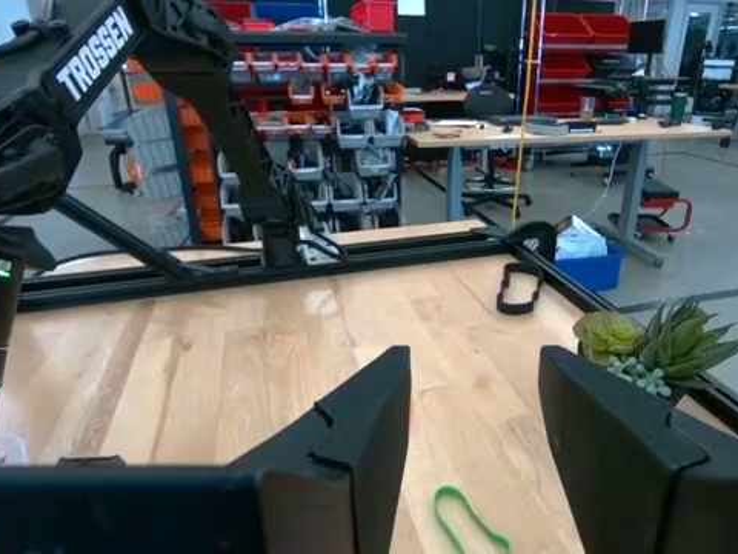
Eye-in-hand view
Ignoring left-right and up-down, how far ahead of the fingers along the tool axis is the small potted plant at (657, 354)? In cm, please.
Around 26.5 cm to go.
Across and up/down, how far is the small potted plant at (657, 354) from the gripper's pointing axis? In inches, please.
Shift 7.1 in to the right and 5.7 in down.
